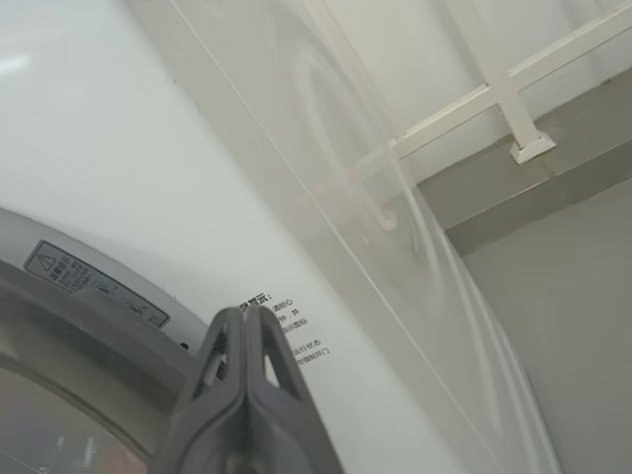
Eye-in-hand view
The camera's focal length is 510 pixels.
depth to the surface at (343, 288):
0.223 m
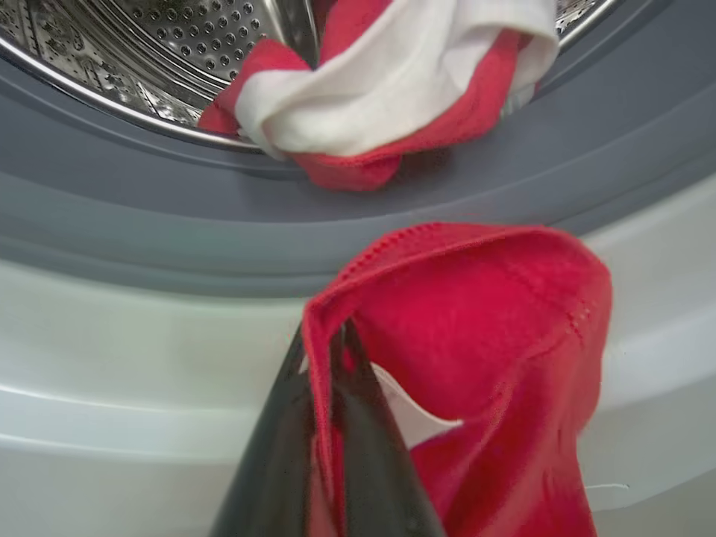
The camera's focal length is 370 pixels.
depth to the surface at (94, 291):
0.122 m
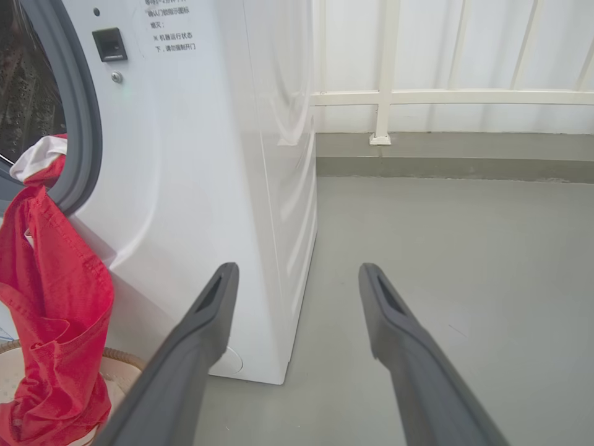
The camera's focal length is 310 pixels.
depth to the washing machine at pixel (190, 155):
0.245 m
